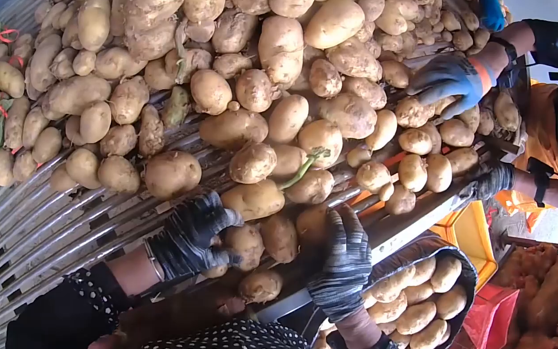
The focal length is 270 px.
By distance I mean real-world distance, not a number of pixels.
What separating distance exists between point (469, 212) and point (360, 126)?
26.69 inches

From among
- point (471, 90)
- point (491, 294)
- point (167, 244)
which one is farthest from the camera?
point (491, 294)

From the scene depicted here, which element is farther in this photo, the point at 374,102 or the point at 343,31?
the point at 374,102

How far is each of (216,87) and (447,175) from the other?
40.9cm

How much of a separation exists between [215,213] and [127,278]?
0.453 feet

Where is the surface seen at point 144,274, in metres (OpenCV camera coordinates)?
(-0.168, 0.119, 0.291)

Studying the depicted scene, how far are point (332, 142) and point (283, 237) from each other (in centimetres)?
14.9

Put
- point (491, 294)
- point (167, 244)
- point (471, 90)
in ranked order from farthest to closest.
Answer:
point (491, 294), point (471, 90), point (167, 244)

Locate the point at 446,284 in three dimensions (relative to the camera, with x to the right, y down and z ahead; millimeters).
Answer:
(389, 242, 504)

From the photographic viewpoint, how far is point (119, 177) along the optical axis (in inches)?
13.29

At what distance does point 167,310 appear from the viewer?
1.162ft

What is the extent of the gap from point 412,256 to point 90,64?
66.2cm

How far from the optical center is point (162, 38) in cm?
31.1

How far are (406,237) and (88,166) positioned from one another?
506 millimetres

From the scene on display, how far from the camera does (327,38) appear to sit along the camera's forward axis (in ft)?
1.120

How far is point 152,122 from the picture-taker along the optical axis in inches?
14.34

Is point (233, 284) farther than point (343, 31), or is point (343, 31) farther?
point (233, 284)

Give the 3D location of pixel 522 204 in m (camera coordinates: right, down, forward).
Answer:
(0.731, 0.061, 0.573)

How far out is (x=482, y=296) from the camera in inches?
31.01

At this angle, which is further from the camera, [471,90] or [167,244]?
[471,90]

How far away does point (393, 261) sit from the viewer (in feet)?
1.621

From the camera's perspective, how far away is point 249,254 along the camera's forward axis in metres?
0.355

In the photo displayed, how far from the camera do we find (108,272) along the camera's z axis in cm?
26.6
